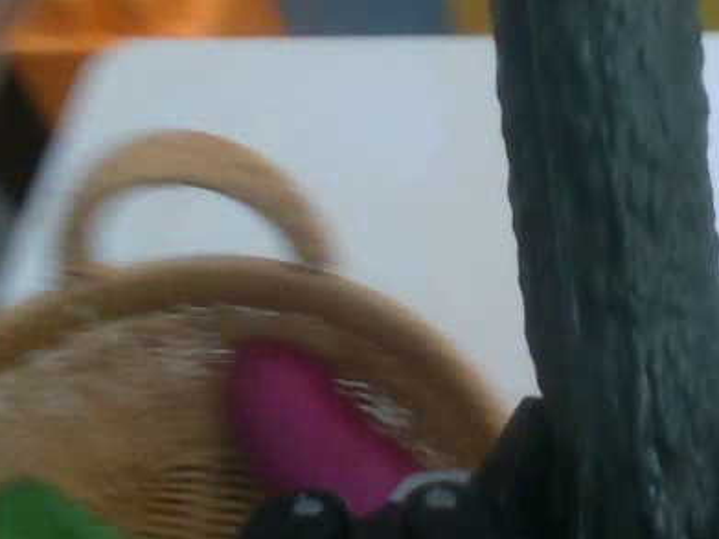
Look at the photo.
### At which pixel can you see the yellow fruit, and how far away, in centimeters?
Not in frame.

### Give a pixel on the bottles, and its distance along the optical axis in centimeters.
Not visible.

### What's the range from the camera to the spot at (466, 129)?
57.5 cm.

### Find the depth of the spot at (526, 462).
15.2 cm.

